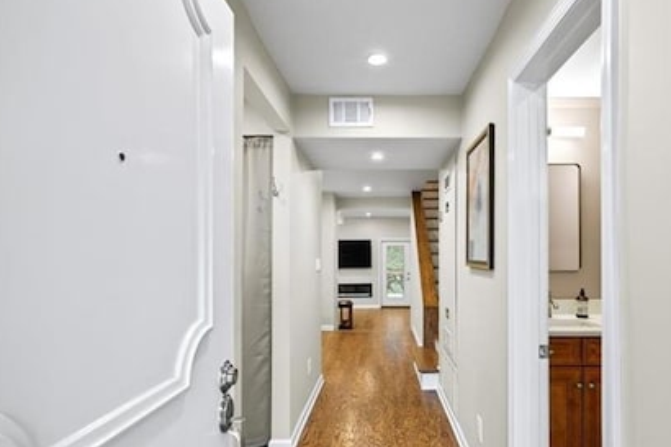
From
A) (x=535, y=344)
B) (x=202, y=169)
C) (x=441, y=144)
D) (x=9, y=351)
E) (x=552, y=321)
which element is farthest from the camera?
(x=441, y=144)

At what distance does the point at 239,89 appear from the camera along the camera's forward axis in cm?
198

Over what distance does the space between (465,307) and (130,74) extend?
2529 millimetres

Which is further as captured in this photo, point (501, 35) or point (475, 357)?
point (475, 357)

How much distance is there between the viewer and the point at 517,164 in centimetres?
176

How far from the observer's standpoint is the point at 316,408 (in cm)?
365

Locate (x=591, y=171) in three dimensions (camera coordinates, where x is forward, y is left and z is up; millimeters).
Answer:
(2884, -1739, 352)

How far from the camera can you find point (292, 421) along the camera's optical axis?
2933 mm

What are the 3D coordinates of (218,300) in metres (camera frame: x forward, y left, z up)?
(1.05, 0.26, -0.18)

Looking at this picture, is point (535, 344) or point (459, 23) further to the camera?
point (459, 23)

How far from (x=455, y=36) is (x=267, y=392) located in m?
2.43

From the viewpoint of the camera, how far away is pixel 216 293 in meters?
1.04

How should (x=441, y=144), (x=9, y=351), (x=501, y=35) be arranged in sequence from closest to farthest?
(x=9, y=351)
(x=501, y=35)
(x=441, y=144)

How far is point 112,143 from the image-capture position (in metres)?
0.69

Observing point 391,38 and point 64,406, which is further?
point 391,38

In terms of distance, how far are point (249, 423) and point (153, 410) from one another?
2441 mm

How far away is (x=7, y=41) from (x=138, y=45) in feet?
0.80

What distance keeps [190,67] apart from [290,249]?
2.17 meters

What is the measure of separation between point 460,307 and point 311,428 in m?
1.41

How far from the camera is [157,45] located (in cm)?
82

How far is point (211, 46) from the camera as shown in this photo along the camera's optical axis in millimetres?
1044

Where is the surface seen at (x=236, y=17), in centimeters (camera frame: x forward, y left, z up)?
(196, 40, 85)

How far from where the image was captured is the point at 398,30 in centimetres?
218
